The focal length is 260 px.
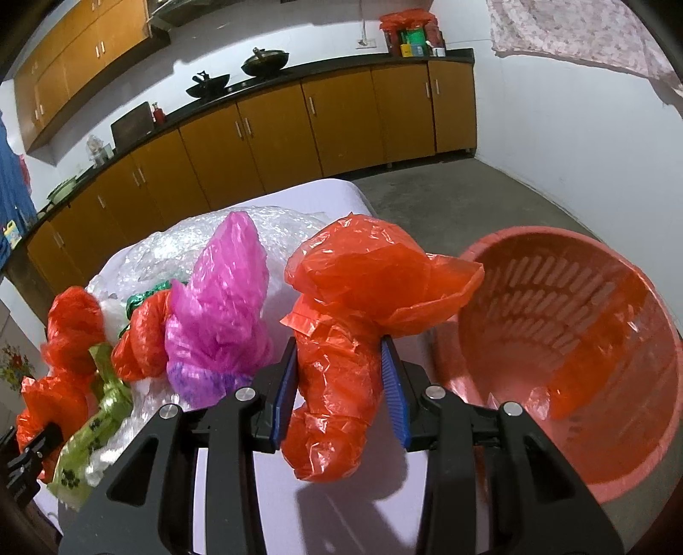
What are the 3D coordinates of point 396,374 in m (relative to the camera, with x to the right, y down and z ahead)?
(0.019, 0.032, 0.084)

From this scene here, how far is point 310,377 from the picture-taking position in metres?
0.093

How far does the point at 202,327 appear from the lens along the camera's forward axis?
0.126 meters

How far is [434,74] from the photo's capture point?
1.195 metres

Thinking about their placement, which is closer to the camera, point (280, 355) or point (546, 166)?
point (280, 355)

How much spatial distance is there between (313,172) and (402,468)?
161.4cm

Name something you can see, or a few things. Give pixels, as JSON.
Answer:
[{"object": "bin", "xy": [598, 342]}]

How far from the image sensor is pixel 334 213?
0.311m

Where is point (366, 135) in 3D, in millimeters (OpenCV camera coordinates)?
(154, -867, 1427)

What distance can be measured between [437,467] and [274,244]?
197 millimetres

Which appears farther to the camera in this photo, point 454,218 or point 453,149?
point 453,149

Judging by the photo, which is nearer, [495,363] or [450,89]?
[495,363]

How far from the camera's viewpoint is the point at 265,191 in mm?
1530

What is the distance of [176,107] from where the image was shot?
1.379m

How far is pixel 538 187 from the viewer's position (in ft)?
3.759

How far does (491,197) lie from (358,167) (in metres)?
0.829

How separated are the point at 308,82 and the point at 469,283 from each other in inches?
59.97

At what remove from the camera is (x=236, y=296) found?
13.9cm
